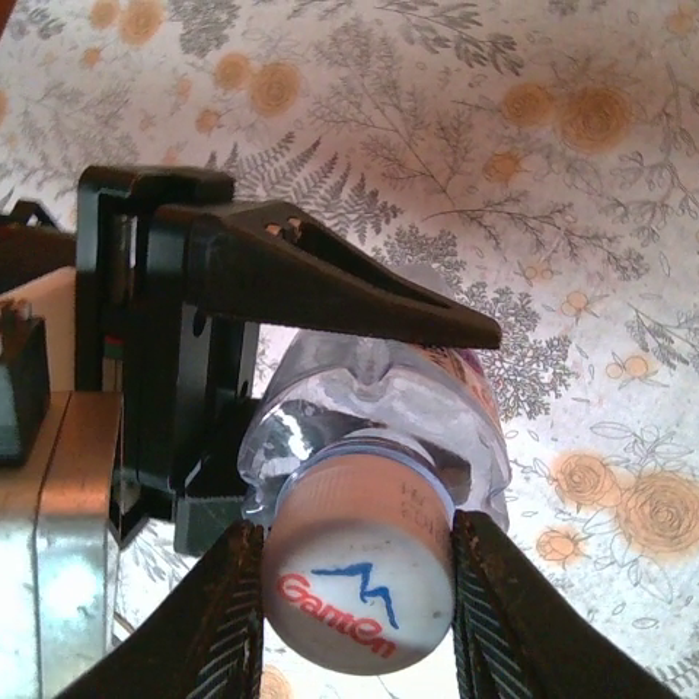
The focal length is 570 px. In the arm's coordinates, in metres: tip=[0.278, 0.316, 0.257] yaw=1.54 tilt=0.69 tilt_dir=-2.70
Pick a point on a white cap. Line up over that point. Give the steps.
White cap: at (358, 574)
Going straight down, the gripper lands at: (354, 544)
Error right in the picture ≈ 0.003 m
Error up in the picture ≈ -0.004 m
Picture right, in the arm's axes = (cos(yaw), sin(yaw)) = (cos(1.54), sin(1.54)) = (0.031, 1.000)
Picture up, in the arm's axes = (-sin(yaw), cos(yaw)) = (-1.000, 0.031)
Move = error right · picture right + error up · picture up = 0.003 · (0.031, 1.000) + (-0.004) · (-1.000, 0.031) = (0.004, 0.003) m
New position = tip + move = (0.278, 0.316) + (0.004, 0.003) = (0.282, 0.319) m
Length of the move = √(0.004² + 0.003²) = 0.005 m
Lined up before the move (within 0.02 m)? 0.005 < 0.02, so yes
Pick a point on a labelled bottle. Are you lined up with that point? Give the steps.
Labelled bottle: at (374, 436)
Going straight down, the gripper lands at: (354, 544)
Error right in the picture ≈ -0.001 m
Error up in the picture ≈ 0.018 m
Picture right, in the arm's axes = (cos(yaw), sin(yaw)) = (cos(1.54), sin(1.54)) = (0.031, 1.000)
Picture up, in the arm's axes = (-sin(yaw), cos(yaw)) = (-1.000, 0.031)
Move = error right · picture right + error up · picture up = -0.001 · (0.031, 1.000) + 0.018 · (-1.000, 0.031) = (-0.018, 0.000) m
New position = tip + move = (0.278, 0.316) + (-0.018, 0.000) = (0.260, 0.316) m
Length of the move = √((-0.018)² + 0.000²) = 0.018 m
Lined up (within 0.02 m)? 0.018 < 0.02, so yes
